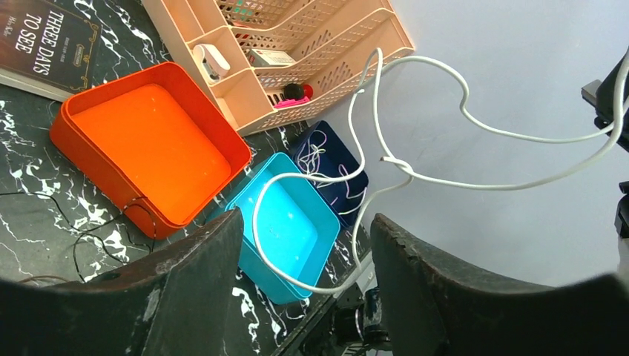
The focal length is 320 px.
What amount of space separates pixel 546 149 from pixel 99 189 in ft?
2.31

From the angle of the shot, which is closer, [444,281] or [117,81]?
[444,281]

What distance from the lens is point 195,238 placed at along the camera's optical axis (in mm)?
110

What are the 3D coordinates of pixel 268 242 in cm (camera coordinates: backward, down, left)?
(-52.9, 10.2, 6.5)

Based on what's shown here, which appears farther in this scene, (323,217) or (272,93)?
(272,93)

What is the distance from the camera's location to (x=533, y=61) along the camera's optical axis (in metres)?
0.54

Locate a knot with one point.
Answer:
(396, 162)

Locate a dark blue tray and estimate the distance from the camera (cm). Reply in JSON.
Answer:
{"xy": [326, 159], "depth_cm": 74.4}

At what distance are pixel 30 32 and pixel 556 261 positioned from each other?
2.972 feet

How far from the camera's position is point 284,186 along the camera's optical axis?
602mm

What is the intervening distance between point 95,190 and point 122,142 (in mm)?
75

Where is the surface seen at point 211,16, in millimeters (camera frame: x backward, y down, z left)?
(-532, -275, 163)

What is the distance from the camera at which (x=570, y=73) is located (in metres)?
0.52

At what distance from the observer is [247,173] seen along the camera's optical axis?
1.836 feet

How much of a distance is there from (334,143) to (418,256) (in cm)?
64.7

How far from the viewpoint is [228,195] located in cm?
50.3

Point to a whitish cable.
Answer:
(313, 288)

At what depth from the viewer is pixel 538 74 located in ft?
1.79

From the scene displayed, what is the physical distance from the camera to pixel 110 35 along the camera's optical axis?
46.3cm

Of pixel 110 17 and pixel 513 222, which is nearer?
pixel 110 17
